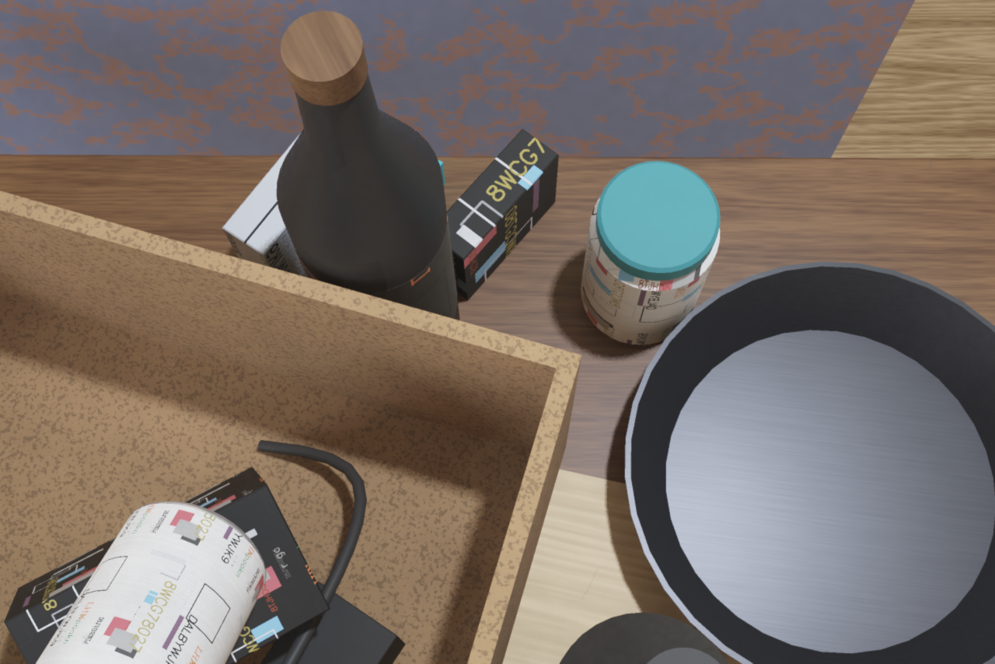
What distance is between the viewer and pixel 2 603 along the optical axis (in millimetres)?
666

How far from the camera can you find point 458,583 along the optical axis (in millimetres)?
667

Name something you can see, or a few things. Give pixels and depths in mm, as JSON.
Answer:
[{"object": "jar", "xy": [648, 251], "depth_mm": 612}]

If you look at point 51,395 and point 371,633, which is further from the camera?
point 51,395

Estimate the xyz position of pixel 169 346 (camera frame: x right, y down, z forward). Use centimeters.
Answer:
(-19.6, 0.9, 71.5)

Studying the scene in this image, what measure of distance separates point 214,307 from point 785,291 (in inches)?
12.61

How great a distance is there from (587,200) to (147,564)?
0.37 metres

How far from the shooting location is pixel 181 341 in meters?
0.70

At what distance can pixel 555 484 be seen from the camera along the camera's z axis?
0.69 m

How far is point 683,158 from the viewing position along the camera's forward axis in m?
0.76

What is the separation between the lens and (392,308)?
543 millimetres

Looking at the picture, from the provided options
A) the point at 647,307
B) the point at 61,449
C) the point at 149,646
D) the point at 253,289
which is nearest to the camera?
the point at 149,646

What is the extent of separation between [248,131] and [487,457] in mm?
762

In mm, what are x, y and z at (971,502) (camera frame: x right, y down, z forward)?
(267, 96, 677)

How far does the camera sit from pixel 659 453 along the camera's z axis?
67.9 cm

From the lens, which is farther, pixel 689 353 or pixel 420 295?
pixel 689 353

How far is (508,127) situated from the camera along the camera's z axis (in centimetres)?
132.3

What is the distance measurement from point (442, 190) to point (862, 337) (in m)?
0.30
